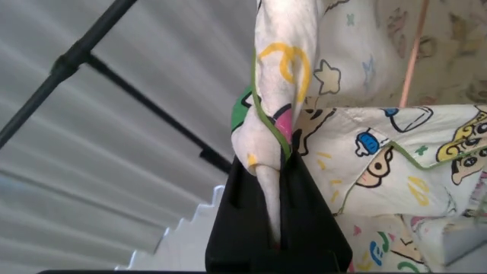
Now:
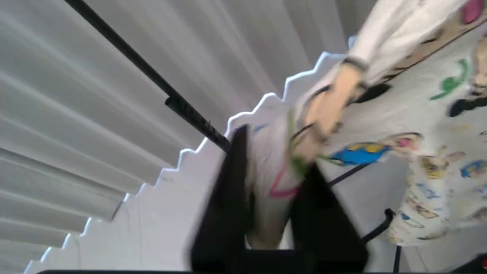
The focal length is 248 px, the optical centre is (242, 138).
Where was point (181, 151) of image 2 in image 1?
[215, 188]
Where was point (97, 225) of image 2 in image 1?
[141, 259]
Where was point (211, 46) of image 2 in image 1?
[238, 93]
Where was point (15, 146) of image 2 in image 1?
[77, 190]
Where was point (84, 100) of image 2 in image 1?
[132, 147]
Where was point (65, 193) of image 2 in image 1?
[114, 229]
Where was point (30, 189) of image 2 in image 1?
[86, 226]
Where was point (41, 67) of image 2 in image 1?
[99, 124]
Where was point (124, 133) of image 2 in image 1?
[164, 174]
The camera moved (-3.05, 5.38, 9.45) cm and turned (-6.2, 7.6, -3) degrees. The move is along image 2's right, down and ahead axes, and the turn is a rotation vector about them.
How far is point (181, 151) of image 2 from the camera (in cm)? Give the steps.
Same point in image 1: (215, 188)
Lens distortion: small
Without the rotation = (215, 188) rotated by (6.2, -7.6, 3) degrees = (180, 159)
Disparity in y = 159 - 151 = 8 px, too small to triangulate
Depth ≈ 161.0 cm
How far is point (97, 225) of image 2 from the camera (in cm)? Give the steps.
Same point in image 1: (141, 259)
Lens distortion: small
Without the rotation = (141, 259) rotated by (6.2, -7.6, 3) degrees = (100, 228)
Disparity in x = 100 - 97 = 3 px, too small to triangulate
Depth ≈ 167.8 cm
